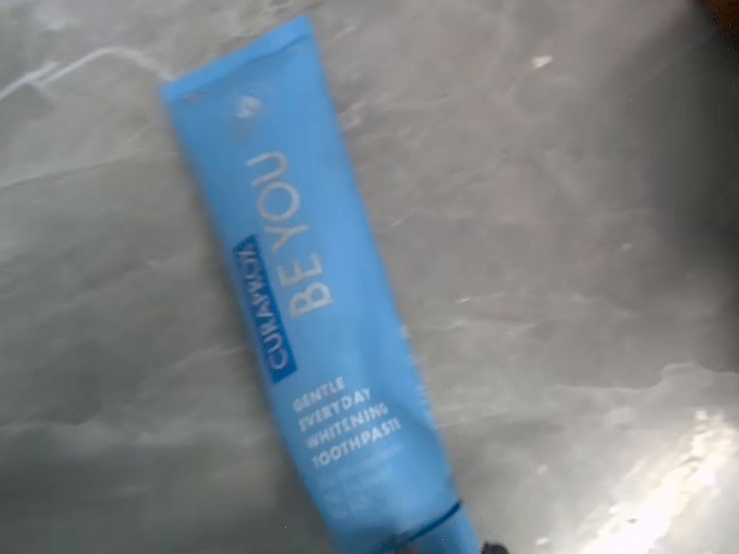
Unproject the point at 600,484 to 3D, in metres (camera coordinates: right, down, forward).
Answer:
(0.060, 0.051, 0.121)

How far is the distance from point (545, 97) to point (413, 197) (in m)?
0.051

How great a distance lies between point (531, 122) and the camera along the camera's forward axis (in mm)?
146

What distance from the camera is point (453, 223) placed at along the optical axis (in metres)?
0.142

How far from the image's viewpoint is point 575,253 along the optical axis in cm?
13.6

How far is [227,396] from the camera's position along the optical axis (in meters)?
0.137

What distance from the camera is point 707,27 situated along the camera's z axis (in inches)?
5.84

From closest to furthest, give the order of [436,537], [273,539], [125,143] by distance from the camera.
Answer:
[436,537] → [273,539] → [125,143]

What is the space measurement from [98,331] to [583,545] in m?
0.135

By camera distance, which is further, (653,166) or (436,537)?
(653,166)

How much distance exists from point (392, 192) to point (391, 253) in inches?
0.67

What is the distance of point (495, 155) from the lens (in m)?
0.145

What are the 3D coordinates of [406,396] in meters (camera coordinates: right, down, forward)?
(0.009, 0.025, 0.113)

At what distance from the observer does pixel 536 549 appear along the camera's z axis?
0.392ft

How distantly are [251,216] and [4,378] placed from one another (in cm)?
7.6

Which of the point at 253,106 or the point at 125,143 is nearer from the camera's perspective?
the point at 253,106

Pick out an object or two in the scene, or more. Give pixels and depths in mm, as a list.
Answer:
- blue plastic toothpaste tube (300,271): 120 mm

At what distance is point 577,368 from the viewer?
0.421ft
